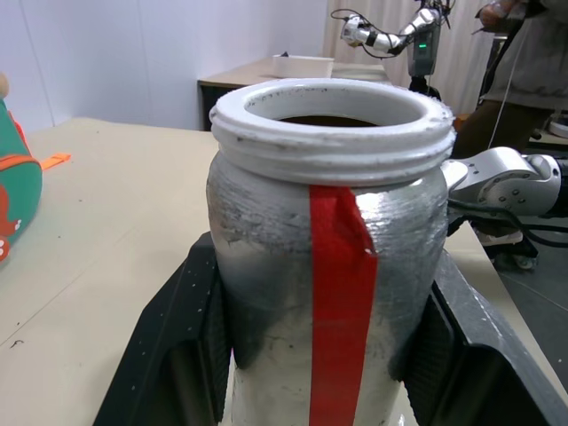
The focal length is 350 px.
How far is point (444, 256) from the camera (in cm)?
7.4
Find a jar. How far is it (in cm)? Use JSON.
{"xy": [285, 148], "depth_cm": 5.2}
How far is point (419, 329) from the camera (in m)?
0.068
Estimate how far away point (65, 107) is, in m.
0.694
